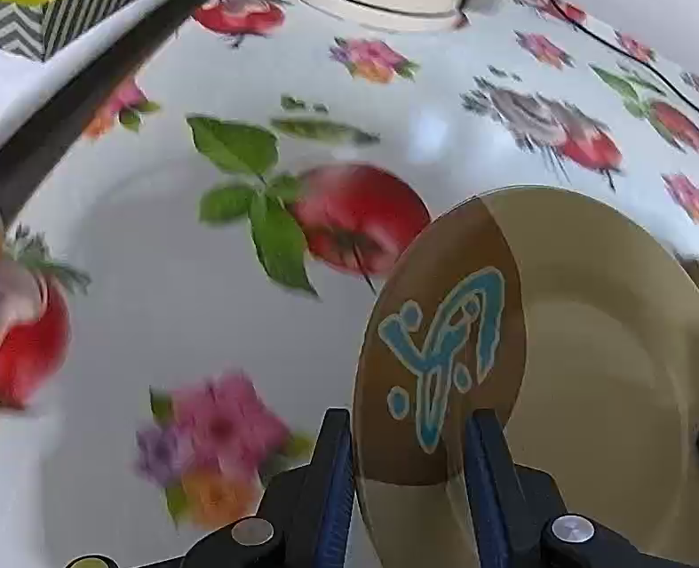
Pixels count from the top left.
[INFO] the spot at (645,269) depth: 0.161 m
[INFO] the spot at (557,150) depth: 0.320 m
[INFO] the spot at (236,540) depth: 0.076 m
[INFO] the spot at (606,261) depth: 0.159 m
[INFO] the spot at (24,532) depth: 0.138 m
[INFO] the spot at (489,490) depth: 0.089 m
